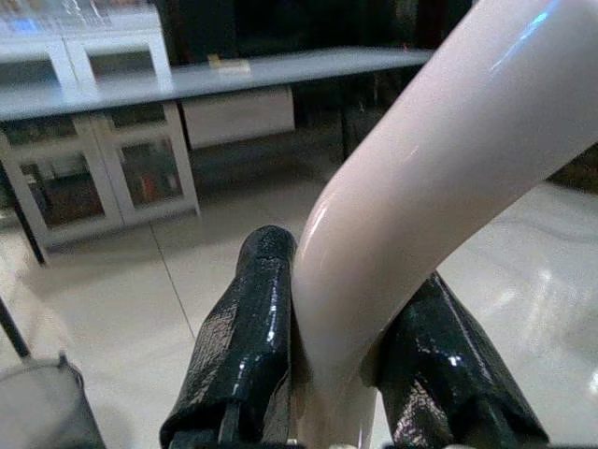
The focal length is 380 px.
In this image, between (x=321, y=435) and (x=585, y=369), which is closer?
(x=321, y=435)

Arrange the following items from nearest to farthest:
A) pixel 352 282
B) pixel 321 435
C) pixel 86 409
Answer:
pixel 352 282
pixel 321 435
pixel 86 409

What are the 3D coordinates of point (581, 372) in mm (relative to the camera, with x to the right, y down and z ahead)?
(666, 355, 883)

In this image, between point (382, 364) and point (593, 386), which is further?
point (593, 386)

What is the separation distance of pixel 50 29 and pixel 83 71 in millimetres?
146

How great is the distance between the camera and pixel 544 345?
3.106 feet

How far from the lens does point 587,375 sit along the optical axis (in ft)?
2.87

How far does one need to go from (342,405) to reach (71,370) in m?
0.84

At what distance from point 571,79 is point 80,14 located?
1.59 metres

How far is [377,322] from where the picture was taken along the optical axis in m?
0.06

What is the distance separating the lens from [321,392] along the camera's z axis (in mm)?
71

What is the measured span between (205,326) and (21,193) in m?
1.62

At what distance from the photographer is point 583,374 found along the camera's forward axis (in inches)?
34.60

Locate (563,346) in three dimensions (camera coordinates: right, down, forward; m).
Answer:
(0.666, 0.313, 0.940)

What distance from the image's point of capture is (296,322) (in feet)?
0.21

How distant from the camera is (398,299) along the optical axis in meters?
0.06

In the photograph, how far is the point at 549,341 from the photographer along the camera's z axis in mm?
953

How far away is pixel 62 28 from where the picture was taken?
1257mm

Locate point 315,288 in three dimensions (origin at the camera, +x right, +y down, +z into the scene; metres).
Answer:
(0.003, 0.011, 0.062)

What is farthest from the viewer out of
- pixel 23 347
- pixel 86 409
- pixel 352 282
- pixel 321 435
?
pixel 23 347

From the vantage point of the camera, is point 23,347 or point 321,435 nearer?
point 321,435

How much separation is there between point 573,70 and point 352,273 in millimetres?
52

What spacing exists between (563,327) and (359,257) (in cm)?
118.5
